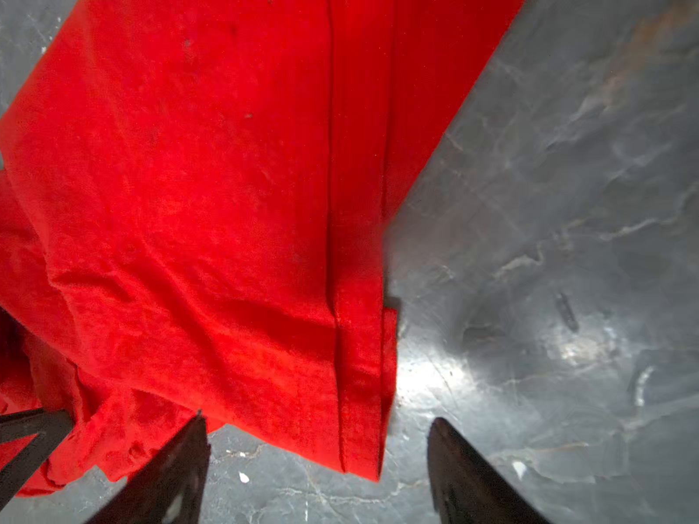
Tell me which of point (62, 408) and point (136, 193) sits nearer to the lens.
Answer: Point (136, 193)
At what distance from the camera does point (422, 444) appear?
Answer: 5.4 inches
How far off is point (360, 407) from point (40, 248)?
Answer: 9.3 inches
